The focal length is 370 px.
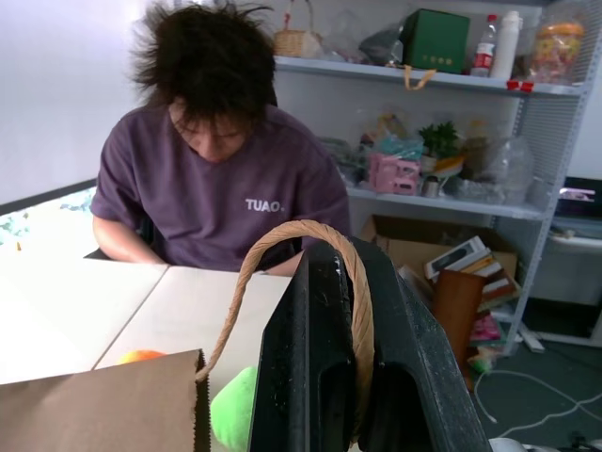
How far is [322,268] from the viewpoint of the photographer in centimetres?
7.4

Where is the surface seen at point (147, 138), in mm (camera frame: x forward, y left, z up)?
(792, 327, 189)

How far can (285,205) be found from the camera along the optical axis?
82.9cm

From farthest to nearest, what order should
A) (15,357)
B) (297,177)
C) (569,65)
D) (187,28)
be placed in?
(569,65)
(297,177)
(187,28)
(15,357)

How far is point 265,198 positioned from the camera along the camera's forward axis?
817 mm

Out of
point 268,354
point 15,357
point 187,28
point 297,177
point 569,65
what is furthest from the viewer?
point 569,65

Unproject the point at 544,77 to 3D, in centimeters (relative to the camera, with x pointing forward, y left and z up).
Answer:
(138.9, -92.1, 56.6)

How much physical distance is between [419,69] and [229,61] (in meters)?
1.001

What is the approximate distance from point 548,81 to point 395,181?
67.0cm

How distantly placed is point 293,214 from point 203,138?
278 mm

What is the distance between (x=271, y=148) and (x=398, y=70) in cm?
82.2

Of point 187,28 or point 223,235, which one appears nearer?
point 187,28

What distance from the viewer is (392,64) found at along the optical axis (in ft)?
4.615

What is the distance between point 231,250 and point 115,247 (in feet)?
0.860

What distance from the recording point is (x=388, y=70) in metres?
1.368

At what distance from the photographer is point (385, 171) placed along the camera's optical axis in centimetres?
151.9

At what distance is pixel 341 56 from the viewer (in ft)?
4.774

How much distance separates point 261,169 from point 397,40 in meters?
0.933

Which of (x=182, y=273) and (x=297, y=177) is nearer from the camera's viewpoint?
(x=182, y=273)

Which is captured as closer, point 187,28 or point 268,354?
point 268,354

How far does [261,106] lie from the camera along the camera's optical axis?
24.27 inches

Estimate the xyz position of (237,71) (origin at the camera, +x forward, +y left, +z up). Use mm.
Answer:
(574, 97, 242)

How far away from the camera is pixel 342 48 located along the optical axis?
147.9 centimetres
